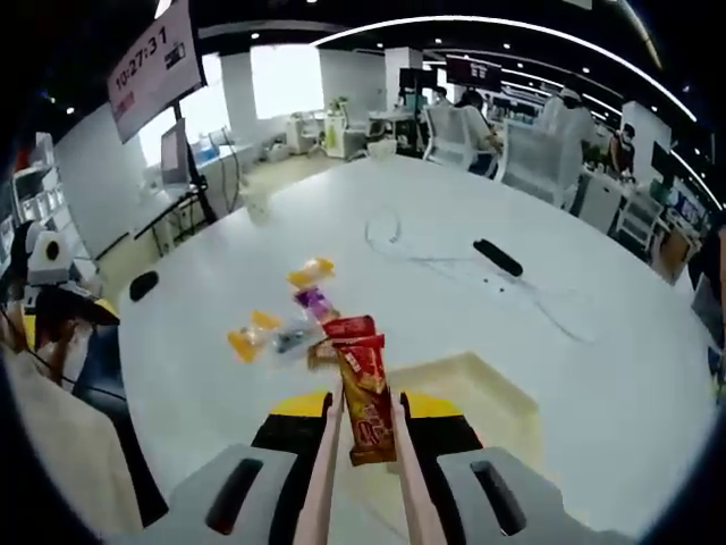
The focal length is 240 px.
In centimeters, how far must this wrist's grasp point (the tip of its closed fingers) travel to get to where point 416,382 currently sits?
15.5

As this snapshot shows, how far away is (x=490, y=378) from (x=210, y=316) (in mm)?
438

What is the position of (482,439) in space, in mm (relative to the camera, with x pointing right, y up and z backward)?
(128, -176, -202)

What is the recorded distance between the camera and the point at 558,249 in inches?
18.16

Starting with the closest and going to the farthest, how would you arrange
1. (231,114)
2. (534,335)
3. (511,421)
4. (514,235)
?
1. (511,421)
2. (534,335)
3. (514,235)
4. (231,114)

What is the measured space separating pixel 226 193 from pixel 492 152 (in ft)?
7.874

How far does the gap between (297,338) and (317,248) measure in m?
0.223

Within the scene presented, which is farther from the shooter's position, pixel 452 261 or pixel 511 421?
pixel 452 261

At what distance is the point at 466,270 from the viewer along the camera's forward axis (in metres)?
0.412

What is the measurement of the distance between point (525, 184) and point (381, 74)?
18.618 ft

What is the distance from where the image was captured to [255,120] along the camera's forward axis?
342.0cm

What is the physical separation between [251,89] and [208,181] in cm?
306.6

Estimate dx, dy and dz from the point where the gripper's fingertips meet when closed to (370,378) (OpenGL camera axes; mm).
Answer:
(-9, 0, -1)

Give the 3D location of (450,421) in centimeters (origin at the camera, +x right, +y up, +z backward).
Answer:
(3.1, -5.2, -7.5)

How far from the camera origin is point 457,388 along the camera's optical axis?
0.253m

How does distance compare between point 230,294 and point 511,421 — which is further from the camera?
point 230,294

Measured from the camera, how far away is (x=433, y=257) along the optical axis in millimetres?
442

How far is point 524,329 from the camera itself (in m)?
0.311

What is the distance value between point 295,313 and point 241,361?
11.2cm

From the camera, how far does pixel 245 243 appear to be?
51.0 centimetres

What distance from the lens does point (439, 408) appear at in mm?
88

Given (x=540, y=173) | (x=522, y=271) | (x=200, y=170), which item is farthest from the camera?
(x=200, y=170)

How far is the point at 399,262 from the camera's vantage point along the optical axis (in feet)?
1.421

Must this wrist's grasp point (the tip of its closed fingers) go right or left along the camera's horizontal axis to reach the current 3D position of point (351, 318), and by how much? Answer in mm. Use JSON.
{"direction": "left", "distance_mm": 34}

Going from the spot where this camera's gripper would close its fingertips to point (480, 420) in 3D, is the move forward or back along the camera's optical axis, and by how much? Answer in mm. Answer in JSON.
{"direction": "forward", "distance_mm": 92}

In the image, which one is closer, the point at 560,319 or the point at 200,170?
the point at 560,319

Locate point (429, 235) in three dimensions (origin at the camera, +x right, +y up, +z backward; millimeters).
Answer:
(132, 97, -496)
